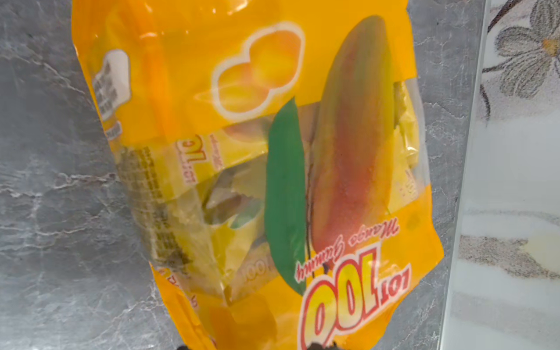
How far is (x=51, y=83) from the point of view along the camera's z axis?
11.4cm

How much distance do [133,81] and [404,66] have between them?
0.11 metres

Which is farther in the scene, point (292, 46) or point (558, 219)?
point (558, 219)

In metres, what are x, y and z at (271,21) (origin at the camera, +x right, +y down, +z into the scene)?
(-0.003, -0.042, 0.090)

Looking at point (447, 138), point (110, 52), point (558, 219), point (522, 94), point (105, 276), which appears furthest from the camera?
point (522, 94)

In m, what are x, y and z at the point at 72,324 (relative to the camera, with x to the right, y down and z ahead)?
(-0.092, 0.062, 0.119)

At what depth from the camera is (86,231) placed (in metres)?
0.12

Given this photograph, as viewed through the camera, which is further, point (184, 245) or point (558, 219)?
point (558, 219)

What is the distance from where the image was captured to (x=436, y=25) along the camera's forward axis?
0.28 m

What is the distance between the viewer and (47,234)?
0.373ft

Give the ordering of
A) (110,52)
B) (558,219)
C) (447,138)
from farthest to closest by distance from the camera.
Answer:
1. (558,219)
2. (447,138)
3. (110,52)

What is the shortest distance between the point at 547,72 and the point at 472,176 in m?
0.12

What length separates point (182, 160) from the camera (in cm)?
8.4

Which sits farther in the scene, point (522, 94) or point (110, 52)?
point (522, 94)

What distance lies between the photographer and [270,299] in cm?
9.9

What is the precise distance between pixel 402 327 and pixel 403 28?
237 millimetres

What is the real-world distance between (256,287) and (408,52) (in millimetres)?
112

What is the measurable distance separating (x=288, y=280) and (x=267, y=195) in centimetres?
2.9

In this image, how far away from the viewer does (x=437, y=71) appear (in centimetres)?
28.0

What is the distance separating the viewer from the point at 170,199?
85 millimetres

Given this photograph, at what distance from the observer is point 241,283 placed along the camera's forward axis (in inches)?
3.70

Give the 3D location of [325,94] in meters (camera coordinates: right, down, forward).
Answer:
(0.016, -0.027, 0.111)

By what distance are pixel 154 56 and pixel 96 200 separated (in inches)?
3.05
